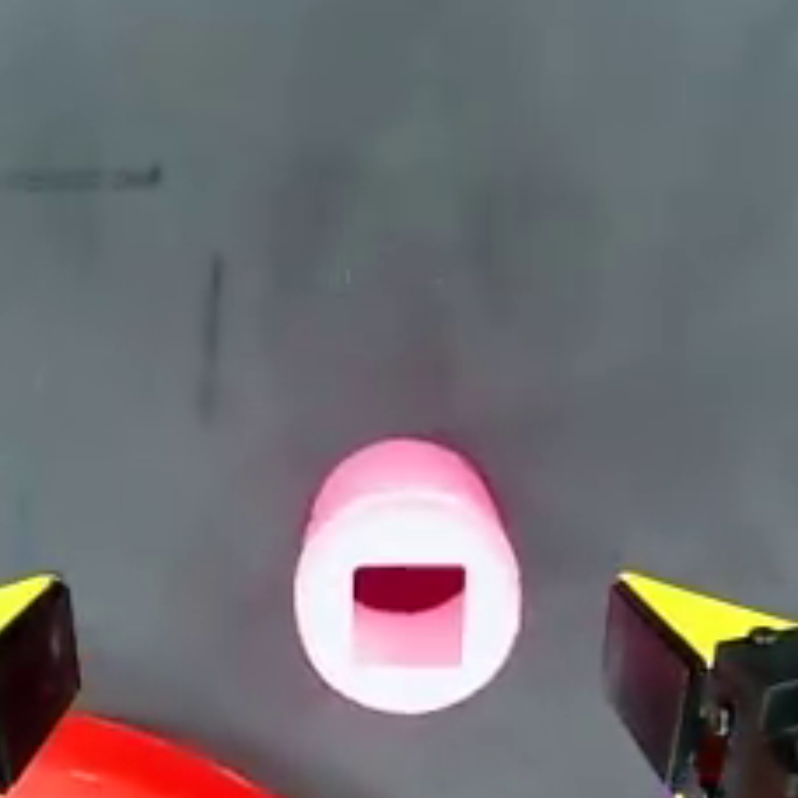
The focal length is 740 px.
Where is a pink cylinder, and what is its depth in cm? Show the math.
Position in the image: (411, 582)
Edges: (299, 575), (519, 575)
Size in pixels = 519 - 299 = 220 px
Physical size ~ 3.4 cm
Depth = focal length * physical size / size in pixels = 740 * 3.4 / 220 = 11.4 cm
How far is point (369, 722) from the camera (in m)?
0.16
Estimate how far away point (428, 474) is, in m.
0.13
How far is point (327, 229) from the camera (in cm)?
15.9
